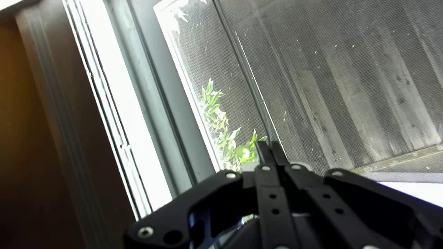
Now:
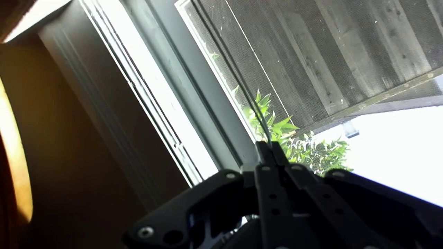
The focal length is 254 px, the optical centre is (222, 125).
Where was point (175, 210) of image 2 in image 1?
on the gripper
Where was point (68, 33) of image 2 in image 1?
[43, 19]
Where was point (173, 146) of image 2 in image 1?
[119, 146]
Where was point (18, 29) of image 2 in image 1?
out of view
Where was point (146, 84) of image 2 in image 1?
[105, 77]
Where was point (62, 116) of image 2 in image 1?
[18, 101]
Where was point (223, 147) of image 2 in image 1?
[178, 159]
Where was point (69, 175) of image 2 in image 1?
[9, 168]
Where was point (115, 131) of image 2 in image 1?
[64, 123]
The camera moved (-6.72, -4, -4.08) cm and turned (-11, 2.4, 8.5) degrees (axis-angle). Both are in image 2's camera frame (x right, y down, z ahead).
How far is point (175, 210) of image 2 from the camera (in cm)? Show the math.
Match in image 1: it moves with the camera, so can't triangulate
Depth by eye ≈ 9.6 cm
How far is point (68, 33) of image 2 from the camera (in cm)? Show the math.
Match in image 1: (43, 19)
Lens distortion: small
Corrected for the turn = (43, 19) rotated by (11, -2.4, -8.5) degrees = (-12, -15)
Disparity in x = -12 - 68 = -80 px
Pixels from centre = -12 - 222 = -234 px
Depth = (focal length * move right - pixels from centre * move ahead) / disparity = (254 * (-6.72) - (-234) * (-4.08)) / (-80) = (-1706.88 - 954.72) / (-80) = -2661.6 / (-80) = 33.3 cm
